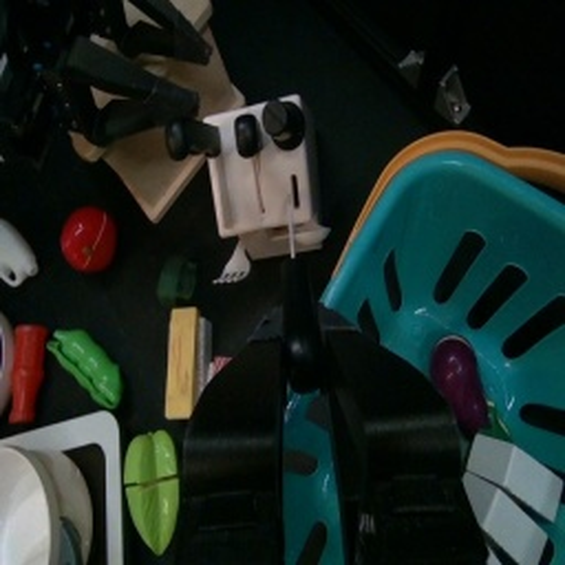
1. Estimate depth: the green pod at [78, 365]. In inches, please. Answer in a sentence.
From the viewpoint of this photo, the green pod at [78, 365] is 13.3 inches away.
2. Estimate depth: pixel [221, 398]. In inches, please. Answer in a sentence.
From the viewpoint of this photo, pixel [221, 398] is 3.2 inches away.
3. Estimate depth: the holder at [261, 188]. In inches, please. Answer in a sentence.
From the viewpoint of this photo, the holder at [261, 188] is 9.4 inches away.
